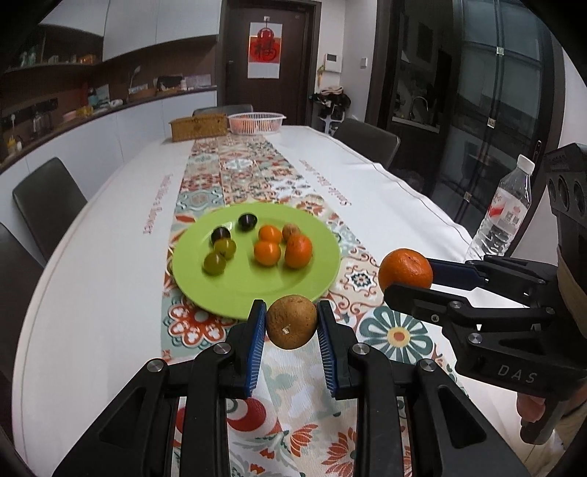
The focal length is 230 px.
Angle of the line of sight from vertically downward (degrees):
52
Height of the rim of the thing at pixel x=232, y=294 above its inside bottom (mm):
17
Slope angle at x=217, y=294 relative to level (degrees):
21
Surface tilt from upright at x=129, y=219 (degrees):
90
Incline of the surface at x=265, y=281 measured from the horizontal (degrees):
1
